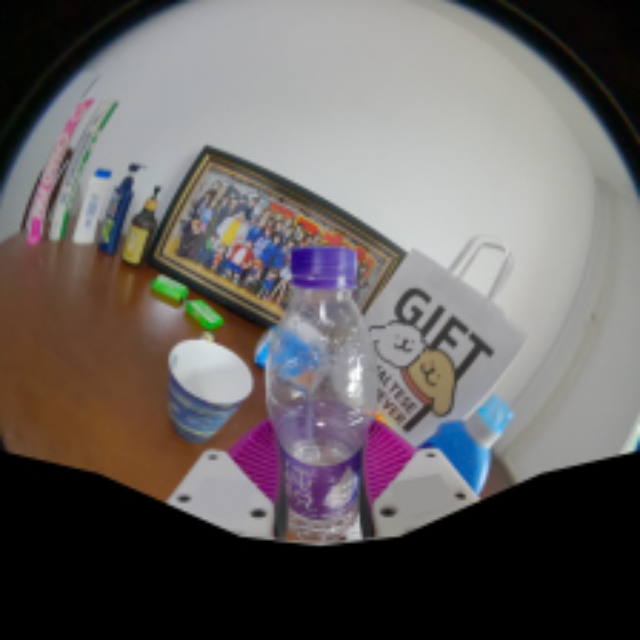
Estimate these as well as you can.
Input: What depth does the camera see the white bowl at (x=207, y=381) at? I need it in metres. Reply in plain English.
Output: Maybe 0.284 m.
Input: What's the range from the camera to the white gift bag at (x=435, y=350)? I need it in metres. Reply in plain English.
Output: It's 0.415 m away.
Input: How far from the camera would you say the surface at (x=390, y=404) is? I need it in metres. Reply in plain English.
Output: 0.451 m, roughly.
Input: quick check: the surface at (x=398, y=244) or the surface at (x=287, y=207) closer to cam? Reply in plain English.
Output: That's the surface at (x=287, y=207).
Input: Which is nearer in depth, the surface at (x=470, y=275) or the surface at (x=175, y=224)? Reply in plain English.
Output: The surface at (x=175, y=224) is closer to the camera.
